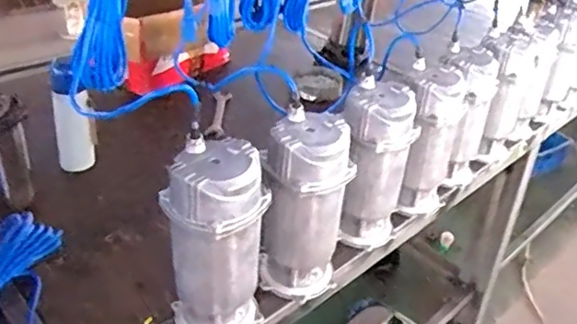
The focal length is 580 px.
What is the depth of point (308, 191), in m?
0.891
